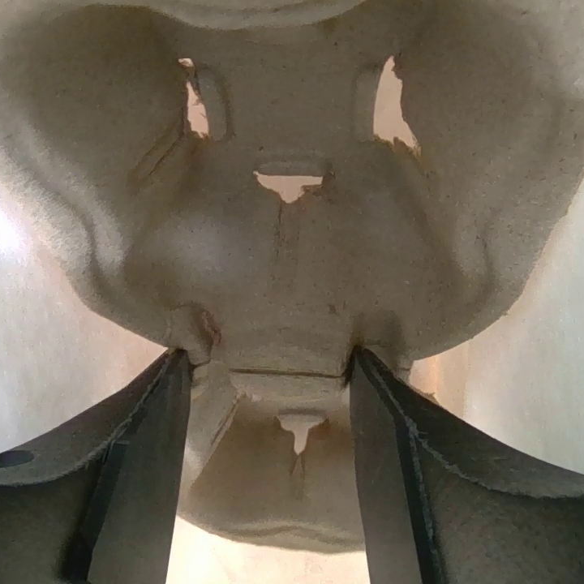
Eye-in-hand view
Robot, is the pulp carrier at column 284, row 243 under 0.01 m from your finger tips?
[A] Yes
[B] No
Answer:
B
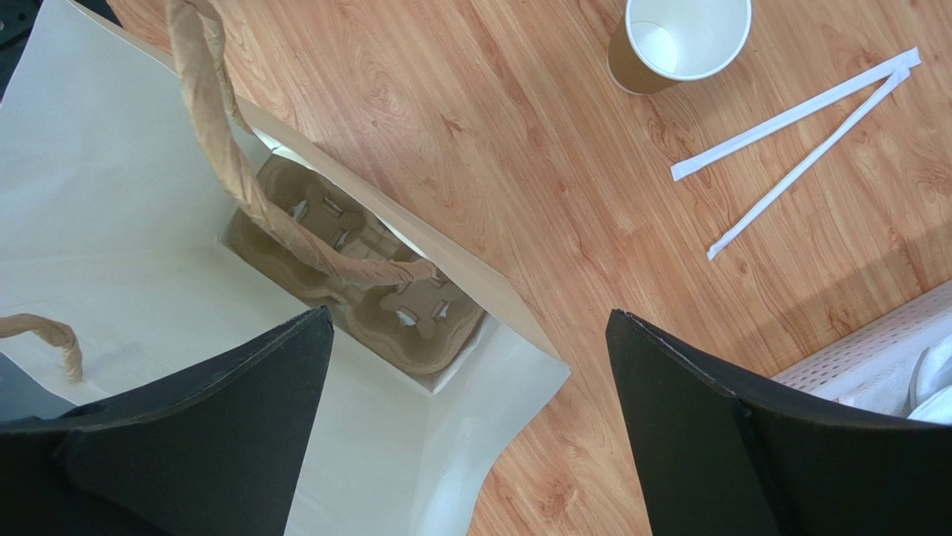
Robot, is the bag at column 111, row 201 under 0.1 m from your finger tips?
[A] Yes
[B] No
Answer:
B
